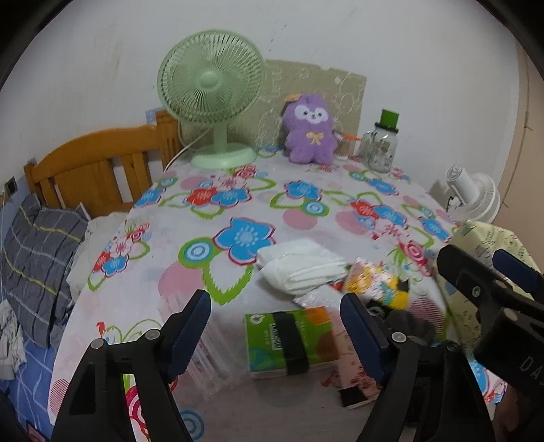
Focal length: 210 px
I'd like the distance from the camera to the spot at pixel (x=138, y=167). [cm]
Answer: 56.2 cm
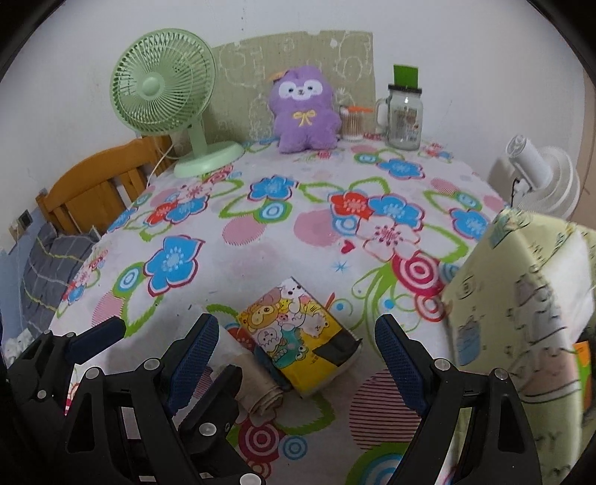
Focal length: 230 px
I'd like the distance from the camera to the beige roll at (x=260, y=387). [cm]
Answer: 12.0 cm
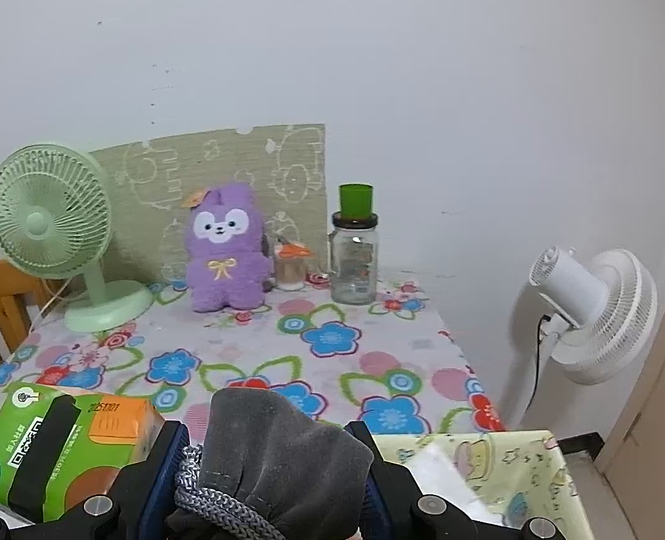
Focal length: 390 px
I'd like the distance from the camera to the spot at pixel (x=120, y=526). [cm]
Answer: 5.8 cm
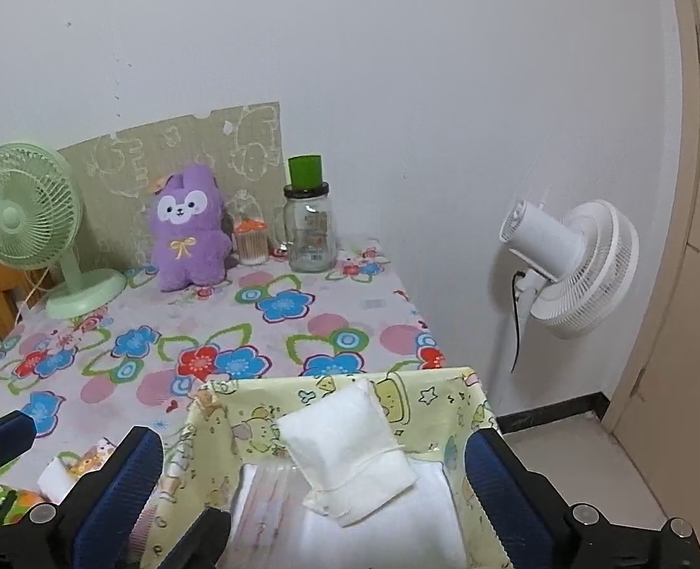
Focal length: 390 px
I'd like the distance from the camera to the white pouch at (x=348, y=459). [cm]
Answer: 23.4 cm
